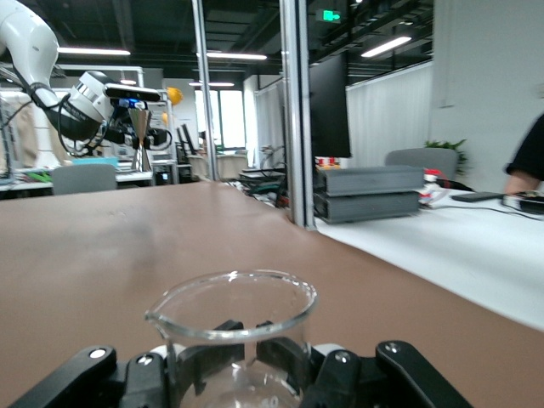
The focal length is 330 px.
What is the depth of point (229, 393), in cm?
10.6
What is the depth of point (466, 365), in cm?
26.5
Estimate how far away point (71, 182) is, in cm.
234.1
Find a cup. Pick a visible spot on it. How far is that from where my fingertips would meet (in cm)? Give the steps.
Where the fingertips would meet: at (252, 325), depth ≈ 16.4 cm
Cup: at (244, 333), depth ≈ 10.1 cm
Forward = object depth - fingertip depth = 10.1 - 16.4 = -6.3 cm
Right of the fingertips ≈ 0.2 cm
Down from the fingertips ≈ -2.0 cm
Straight-line distance = √(forward² + right² + down²) = √((-6.3)² + 0.2² + (-2.0)²) = 6.6 cm
